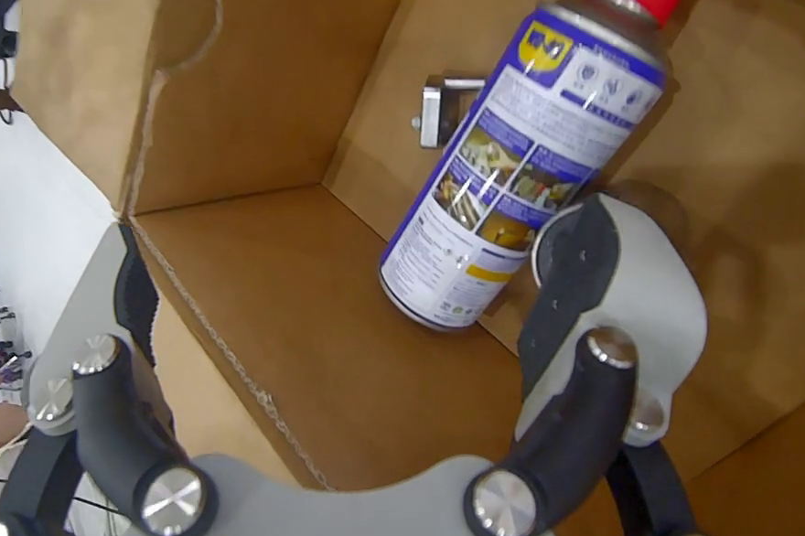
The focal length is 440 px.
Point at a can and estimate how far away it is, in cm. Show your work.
Location: (520, 139)
Edge pixels: (486, 80), (601, 171)
Size in pixels = √((601 − 486)² + (171 − 80)²) = 147 px
True size ≈ 6.2 cm
Depth = focal length × true size ÷ size in pixels = 440 × 6.2 ÷ 147 = 18.6 cm
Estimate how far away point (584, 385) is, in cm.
6.8
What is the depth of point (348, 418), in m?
0.187
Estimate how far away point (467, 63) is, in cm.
25.8
